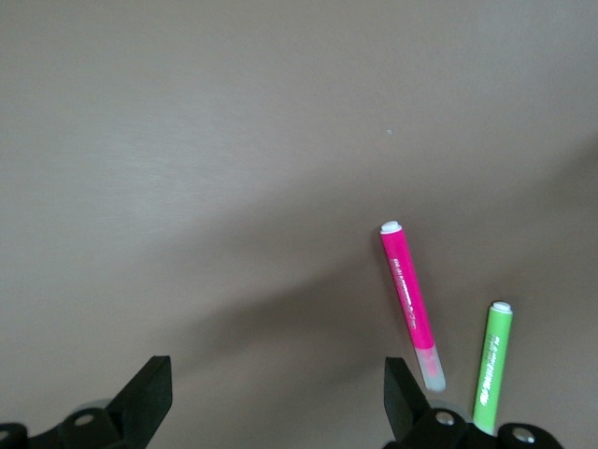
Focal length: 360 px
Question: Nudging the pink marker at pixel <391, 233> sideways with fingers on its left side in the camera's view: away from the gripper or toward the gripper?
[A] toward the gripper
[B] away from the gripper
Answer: B

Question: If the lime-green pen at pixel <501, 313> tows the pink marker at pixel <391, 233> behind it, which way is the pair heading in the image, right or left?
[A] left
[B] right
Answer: B

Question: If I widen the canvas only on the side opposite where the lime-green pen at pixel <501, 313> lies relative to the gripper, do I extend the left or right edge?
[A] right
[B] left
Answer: B

